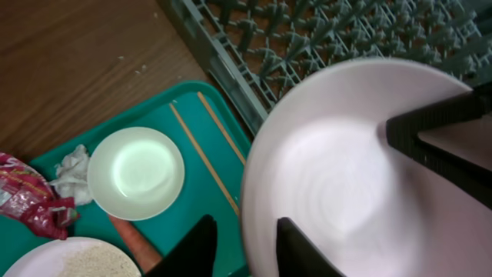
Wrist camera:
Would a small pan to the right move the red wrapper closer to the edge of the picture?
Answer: yes
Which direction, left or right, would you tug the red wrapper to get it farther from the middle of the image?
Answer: left
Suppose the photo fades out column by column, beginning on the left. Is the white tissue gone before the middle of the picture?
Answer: yes
